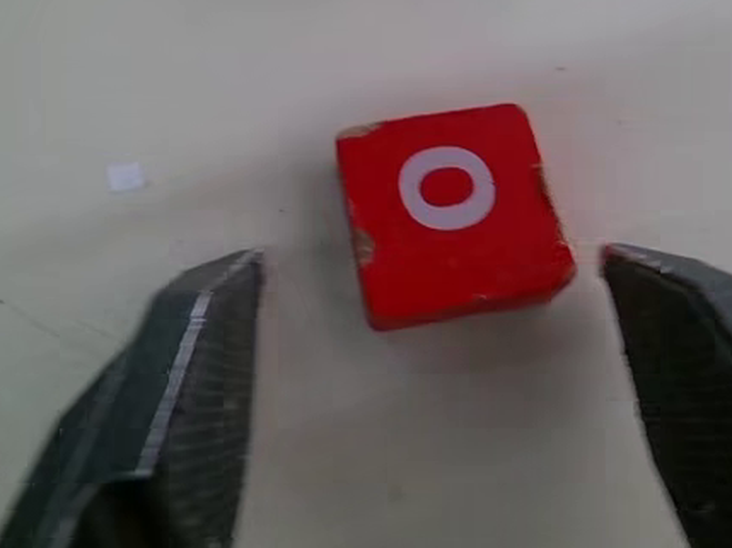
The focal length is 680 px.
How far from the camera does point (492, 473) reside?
101 millimetres

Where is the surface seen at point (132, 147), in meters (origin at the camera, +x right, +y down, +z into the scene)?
(-0.042, -0.023, 0.121)

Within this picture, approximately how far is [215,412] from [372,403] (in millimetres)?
36

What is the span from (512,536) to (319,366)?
0.038 m

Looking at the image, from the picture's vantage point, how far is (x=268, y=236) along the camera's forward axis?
117 millimetres

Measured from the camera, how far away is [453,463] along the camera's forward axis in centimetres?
10.2

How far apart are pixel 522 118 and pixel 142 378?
7.4cm

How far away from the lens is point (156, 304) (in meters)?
0.080

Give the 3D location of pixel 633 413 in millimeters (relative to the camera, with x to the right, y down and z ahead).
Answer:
(41, 21, 103)

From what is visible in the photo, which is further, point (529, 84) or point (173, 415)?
point (529, 84)

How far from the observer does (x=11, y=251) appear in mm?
115

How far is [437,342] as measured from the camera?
0.112m

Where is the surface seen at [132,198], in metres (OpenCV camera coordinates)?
(-0.041, -0.013, 0.118)

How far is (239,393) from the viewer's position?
93 mm

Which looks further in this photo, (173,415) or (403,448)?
(403,448)

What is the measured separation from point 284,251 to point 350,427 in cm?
3.2

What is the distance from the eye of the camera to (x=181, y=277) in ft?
0.317

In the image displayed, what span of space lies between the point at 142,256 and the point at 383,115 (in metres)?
0.050

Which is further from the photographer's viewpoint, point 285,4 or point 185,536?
point 285,4

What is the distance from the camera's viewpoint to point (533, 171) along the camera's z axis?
0.107m

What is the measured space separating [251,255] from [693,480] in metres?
0.071
